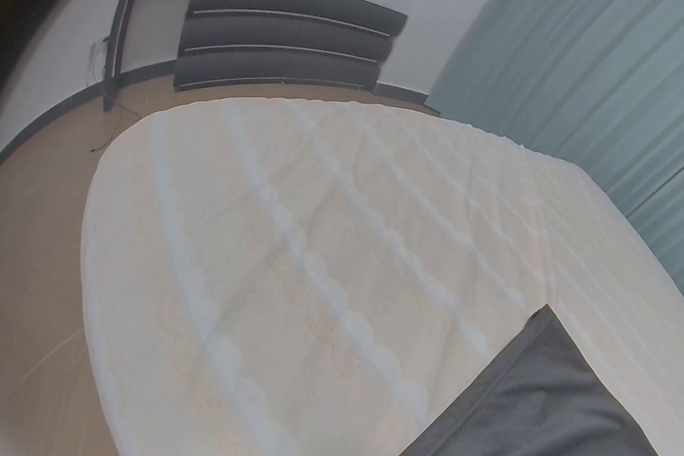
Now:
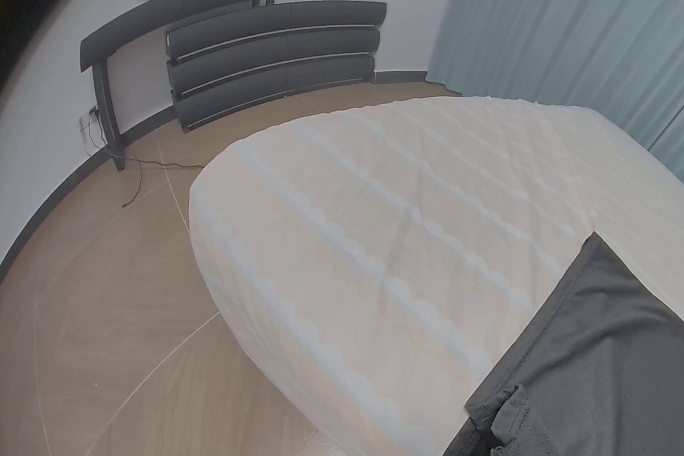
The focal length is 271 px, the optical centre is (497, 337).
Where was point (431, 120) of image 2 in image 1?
[384, 130]
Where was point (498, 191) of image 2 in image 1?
[434, 229]
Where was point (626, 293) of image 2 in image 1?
[575, 391]
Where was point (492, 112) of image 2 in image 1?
[467, 140]
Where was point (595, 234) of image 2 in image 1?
[547, 308]
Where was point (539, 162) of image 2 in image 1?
[503, 204]
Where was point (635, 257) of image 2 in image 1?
[593, 338]
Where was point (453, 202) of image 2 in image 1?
[361, 233]
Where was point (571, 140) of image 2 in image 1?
[547, 190]
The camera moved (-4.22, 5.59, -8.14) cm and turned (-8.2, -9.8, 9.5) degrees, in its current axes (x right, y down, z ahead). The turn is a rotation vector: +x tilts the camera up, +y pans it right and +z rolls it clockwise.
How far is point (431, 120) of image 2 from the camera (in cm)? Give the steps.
Match in image 1: (384, 130)
Lens distortion: too large to triangulate
Depth by eye ~ 35.5 cm
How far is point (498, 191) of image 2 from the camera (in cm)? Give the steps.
Match in image 1: (434, 229)
Lens distortion: too large to triangulate
Depth by eye ~ 33.1 cm
